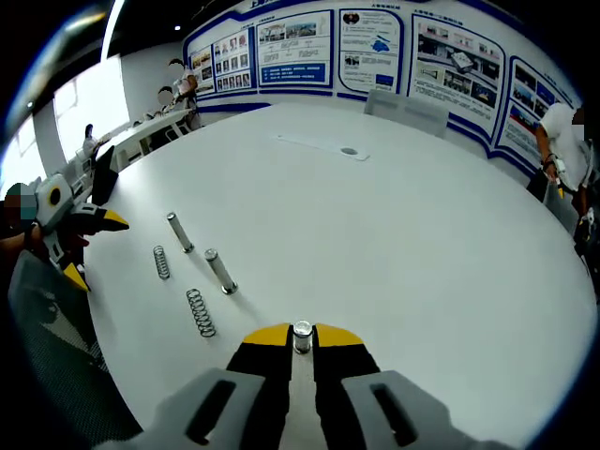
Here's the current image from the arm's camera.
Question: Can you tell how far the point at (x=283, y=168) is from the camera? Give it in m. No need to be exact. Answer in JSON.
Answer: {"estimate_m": 0.37}

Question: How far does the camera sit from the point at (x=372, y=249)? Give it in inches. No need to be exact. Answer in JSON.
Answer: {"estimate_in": 9}

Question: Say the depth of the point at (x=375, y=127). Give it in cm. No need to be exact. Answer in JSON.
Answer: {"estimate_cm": 65}

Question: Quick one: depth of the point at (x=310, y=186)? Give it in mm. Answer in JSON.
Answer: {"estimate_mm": 323}

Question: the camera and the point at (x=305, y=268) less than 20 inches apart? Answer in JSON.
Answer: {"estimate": true}

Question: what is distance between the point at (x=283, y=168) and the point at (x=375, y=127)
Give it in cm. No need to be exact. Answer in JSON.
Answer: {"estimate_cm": 50}

